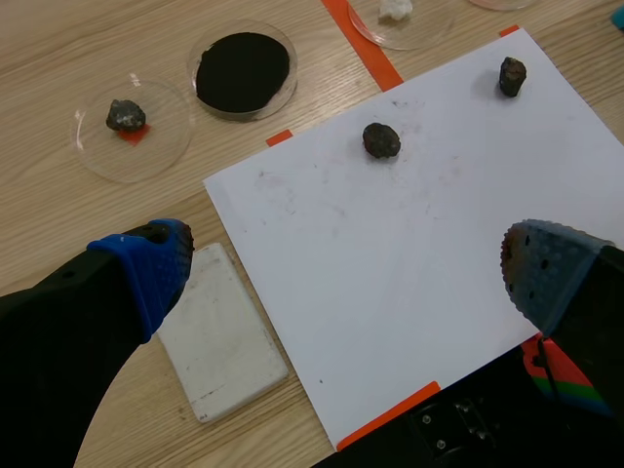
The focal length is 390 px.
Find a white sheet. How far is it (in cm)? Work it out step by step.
Location: (391, 254)
Edge pixels: (378, 95), (505, 351)
Apparent span = √((505 - 378)² + (351 - 95)²) = 286 px
Real span ≈ 21.0 cm
Depth = focal length × real span / apparent span = 390 × 21.0 / 286 = 28.6 cm
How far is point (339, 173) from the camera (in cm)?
28.6
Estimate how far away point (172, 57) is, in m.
0.32
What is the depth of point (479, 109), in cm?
29.9
